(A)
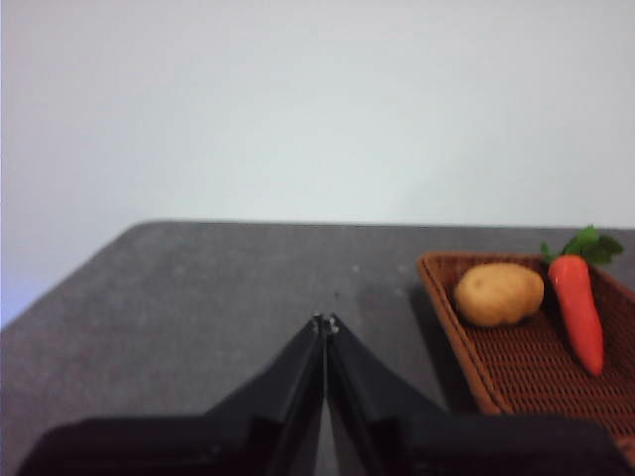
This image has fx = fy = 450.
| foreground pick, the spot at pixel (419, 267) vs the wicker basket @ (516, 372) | The wicker basket @ (516, 372) |
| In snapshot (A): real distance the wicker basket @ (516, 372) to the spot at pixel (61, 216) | 0.739 m |
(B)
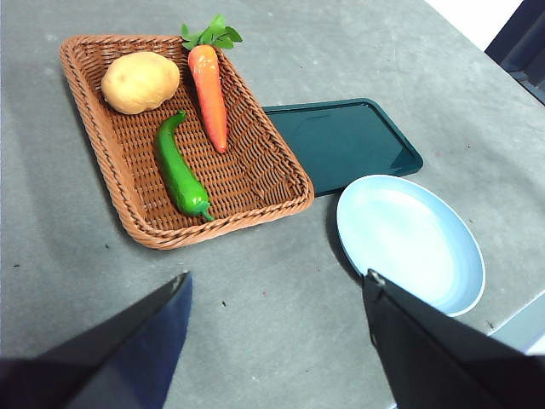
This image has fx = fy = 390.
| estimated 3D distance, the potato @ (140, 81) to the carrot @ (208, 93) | 0.079 m |
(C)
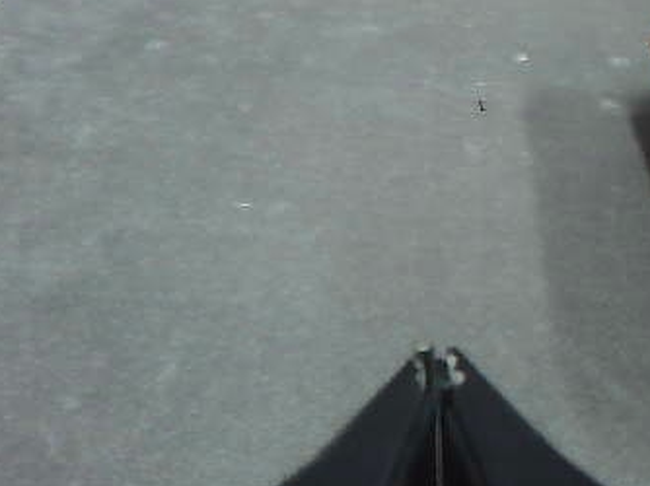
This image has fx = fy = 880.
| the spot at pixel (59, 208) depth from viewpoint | 0.415 m |
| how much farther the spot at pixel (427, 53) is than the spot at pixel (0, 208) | 0.156 m |
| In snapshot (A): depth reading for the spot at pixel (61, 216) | 0.772 m |
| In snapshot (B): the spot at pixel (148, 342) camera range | 0.095 m |
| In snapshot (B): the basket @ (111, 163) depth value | 0.352 m |
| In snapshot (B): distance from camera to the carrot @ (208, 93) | 0.469 m |
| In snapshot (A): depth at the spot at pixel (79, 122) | 0.713 m |
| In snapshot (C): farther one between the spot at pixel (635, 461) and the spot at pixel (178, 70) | The spot at pixel (178, 70) |
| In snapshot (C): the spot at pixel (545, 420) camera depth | 0.299 m |
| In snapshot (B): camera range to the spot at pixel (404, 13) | 0.991 m |
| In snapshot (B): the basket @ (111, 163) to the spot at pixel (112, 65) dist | 0.145 m |
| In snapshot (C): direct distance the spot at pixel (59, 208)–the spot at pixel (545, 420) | 0.238 m |
